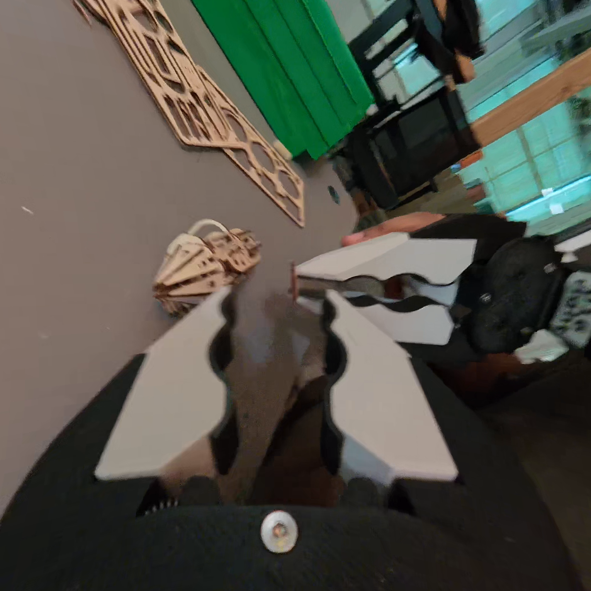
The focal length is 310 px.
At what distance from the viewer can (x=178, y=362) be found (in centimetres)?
8.7

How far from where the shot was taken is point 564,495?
0.167 metres

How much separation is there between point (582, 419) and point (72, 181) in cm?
33.6

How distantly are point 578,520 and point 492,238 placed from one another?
0.152 metres

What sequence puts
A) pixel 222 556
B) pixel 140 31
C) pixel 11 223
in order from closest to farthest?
1. pixel 222 556
2. pixel 11 223
3. pixel 140 31

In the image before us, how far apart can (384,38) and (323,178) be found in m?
4.794

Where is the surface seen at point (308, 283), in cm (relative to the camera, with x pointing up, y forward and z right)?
(1.0, 30.9, 1.2)

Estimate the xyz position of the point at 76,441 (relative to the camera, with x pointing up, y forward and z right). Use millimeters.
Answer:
(-32, 64, -48)

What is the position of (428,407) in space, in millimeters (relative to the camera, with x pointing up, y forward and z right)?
(-28, 76, 33)

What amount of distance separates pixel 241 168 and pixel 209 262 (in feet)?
0.611

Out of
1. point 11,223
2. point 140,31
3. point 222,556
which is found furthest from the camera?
point 140,31

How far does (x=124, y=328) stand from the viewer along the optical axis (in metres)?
0.154

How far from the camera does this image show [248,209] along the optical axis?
29.4 centimetres

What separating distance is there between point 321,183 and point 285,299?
0.276 metres

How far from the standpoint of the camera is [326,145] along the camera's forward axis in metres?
0.403

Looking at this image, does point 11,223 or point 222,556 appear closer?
point 222,556

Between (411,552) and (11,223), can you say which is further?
(11,223)

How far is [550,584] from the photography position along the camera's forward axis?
0.046m

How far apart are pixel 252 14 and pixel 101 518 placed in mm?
458

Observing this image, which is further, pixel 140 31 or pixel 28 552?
pixel 140 31

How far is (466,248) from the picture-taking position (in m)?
0.179

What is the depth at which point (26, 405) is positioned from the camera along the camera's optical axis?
112 millimetres

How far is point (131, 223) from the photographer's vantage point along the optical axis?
18.4 cm
